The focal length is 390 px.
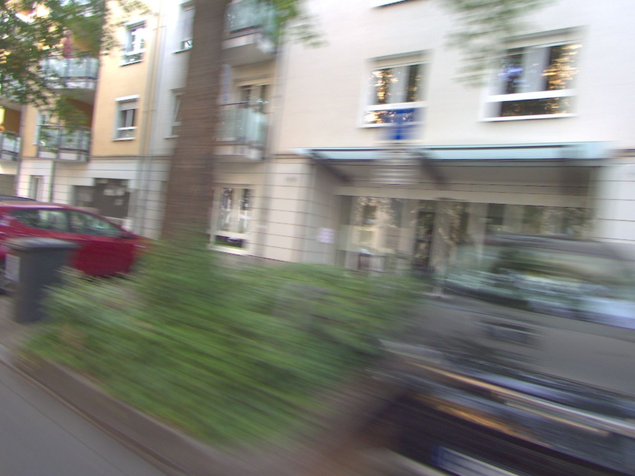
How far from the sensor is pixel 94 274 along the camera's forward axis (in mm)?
7686

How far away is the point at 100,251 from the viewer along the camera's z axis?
25.4ft

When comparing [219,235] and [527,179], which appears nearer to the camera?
[219,235]

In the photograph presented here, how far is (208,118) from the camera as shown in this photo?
365 centimetres

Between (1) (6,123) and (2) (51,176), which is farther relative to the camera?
(1) (6,123)

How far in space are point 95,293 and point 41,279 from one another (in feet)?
7.25

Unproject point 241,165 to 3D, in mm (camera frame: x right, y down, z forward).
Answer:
(-2223, -2052, 11719)

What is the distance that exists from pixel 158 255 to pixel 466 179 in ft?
25.3

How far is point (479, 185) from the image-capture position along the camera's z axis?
9.18 metres

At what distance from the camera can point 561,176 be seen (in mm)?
7744

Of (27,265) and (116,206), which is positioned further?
(116,206)

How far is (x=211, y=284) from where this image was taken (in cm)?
334

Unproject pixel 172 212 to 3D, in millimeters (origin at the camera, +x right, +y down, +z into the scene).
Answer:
(-1299, -220, 3578)

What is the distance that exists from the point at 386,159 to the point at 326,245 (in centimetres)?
602

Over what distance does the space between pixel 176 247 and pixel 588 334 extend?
320 cm

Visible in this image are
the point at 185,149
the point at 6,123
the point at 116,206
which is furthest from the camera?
the point at 6,123

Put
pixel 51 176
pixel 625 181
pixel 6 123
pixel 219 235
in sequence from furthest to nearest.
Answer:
1. pixel 6 123
2. pixel 51 176
3. pixel 625 181
4. pixel 219 235

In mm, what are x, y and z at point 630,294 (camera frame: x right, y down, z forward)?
(2844, 491, 3426)

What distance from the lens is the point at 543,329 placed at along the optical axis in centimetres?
226

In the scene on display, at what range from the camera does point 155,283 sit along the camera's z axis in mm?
3611

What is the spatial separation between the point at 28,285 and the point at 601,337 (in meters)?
6.00

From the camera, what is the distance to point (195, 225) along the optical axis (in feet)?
11.8

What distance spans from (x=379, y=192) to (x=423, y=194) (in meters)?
1.24
